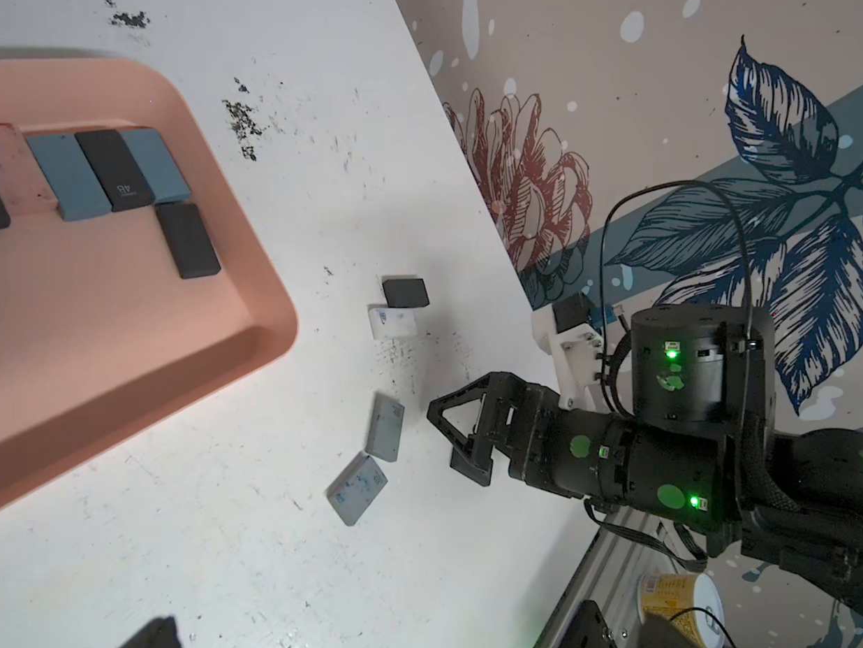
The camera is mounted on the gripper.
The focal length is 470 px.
Hand placement for shoving the blue-stained grey eraser at (149,148) toward the gripper: right or left side of it, from the camera's view?
left
Does a leftward nudge carry the dark eraser at (181,218) away from the centre or toward the centre of the image?
away from the centre
